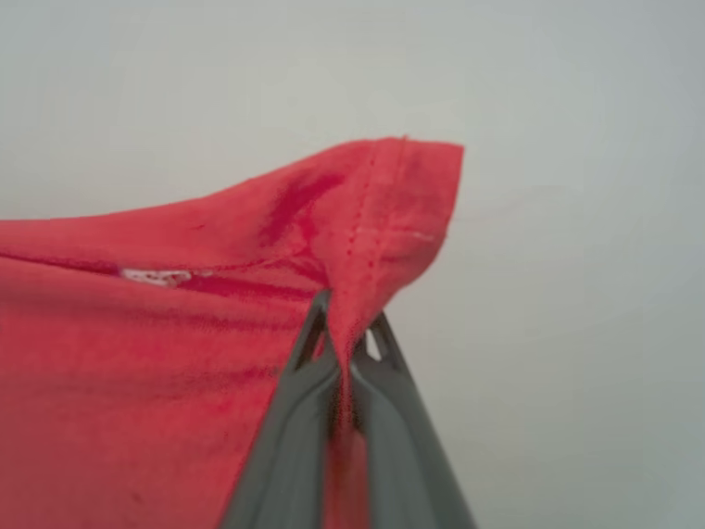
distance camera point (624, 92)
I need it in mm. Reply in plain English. The scene depth at point (624, 92) is 275 mm.
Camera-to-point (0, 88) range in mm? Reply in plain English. The distance between the lens and point (0, 88) is 305 mm.
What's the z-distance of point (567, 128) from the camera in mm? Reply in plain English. Point (567, 128) appears at a camera distance of 287 mm.
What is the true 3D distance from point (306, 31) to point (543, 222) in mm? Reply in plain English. The estimated distance from point (543, 222) to point (306, 31) is 198 mm.
